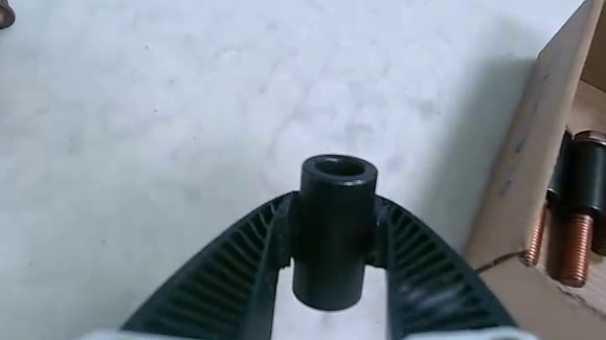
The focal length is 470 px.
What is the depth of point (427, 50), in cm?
25.5
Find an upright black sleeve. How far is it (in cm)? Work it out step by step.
Position in the image: (335, 228)
Edges: (328, 309), (342, 155)
Span in pixels = sqrt((342 - 328)**2 + (309 - 155)**2) = 155 px
Real span ~ 4.2 cm
Distance = focal length * real span / span in pixels = 470 * 4.2 / 155 = 12.7 cm
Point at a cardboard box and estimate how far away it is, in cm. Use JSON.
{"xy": [539, 143], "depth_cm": 18.5}
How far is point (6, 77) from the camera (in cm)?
19.5
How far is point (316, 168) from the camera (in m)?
0.128
